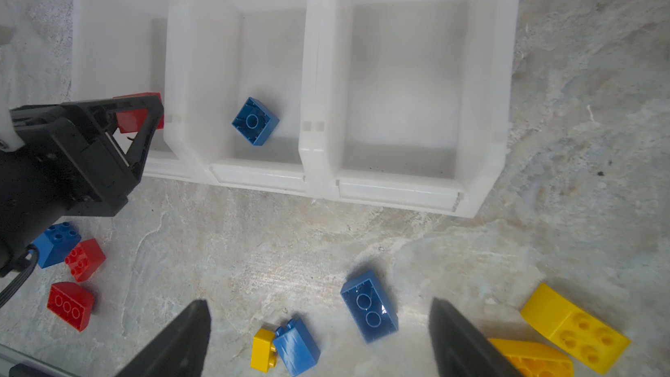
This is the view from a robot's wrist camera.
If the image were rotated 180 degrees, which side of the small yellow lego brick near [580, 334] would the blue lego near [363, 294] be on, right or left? right
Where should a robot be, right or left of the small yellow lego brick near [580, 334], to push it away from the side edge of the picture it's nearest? right
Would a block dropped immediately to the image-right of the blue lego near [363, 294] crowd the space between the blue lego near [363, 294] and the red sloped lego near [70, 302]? no
